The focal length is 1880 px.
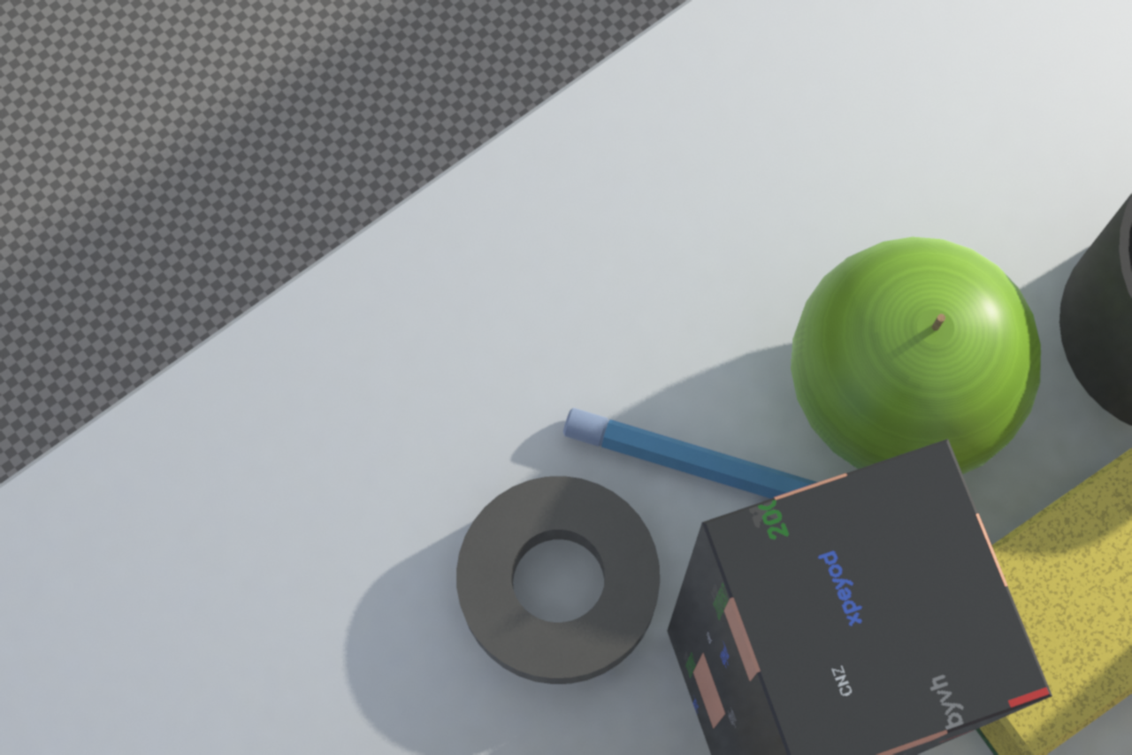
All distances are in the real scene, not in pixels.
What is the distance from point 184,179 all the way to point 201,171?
0.02 meters

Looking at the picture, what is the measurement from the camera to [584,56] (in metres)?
1.65

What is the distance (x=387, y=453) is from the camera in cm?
67.3

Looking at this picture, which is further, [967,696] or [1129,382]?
[1129,382]

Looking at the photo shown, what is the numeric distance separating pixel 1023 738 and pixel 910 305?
144mm

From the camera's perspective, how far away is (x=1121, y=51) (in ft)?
2.34

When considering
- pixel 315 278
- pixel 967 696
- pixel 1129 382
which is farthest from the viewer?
pixel 315 278

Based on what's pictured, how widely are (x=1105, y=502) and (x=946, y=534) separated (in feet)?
0.60

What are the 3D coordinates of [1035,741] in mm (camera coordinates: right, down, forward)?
(150, 117, 604)

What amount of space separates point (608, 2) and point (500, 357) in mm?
1031

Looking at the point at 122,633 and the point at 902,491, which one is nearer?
the point at 902,491

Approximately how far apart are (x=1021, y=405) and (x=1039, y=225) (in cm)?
10.4

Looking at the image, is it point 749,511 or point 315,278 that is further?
point 315,278

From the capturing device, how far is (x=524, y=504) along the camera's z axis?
648 millimetres

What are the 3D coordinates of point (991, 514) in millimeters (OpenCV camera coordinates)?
(150, 49, 665)

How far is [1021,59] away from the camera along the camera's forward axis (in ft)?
2.34

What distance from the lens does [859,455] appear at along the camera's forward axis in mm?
625

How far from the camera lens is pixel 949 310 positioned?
605mm

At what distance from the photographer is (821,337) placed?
0.62 m

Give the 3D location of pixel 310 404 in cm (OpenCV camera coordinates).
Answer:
(-9.2, 1.0, 67.8)

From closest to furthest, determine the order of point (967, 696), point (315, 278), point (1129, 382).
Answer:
point (967, 696)
point (1129, 382)
point (315, 278)

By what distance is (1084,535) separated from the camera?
622 millimetres

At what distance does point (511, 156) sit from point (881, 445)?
184 millimetres
